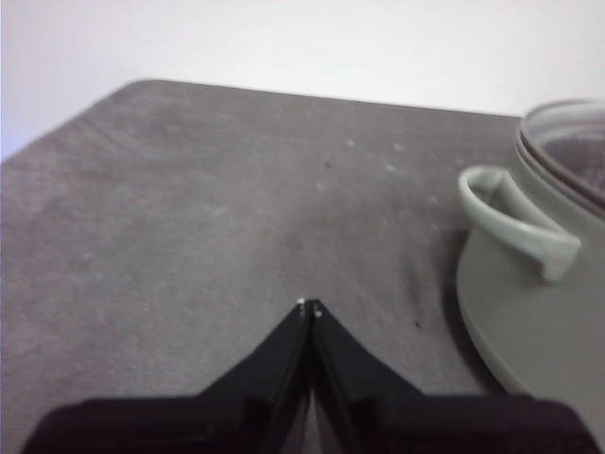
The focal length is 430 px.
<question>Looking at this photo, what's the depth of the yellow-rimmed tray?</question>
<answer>No yellow-rimmed tray in view.</answer>
<question>Does this frame include the pot?</question>
<answer>Yes.</answer>
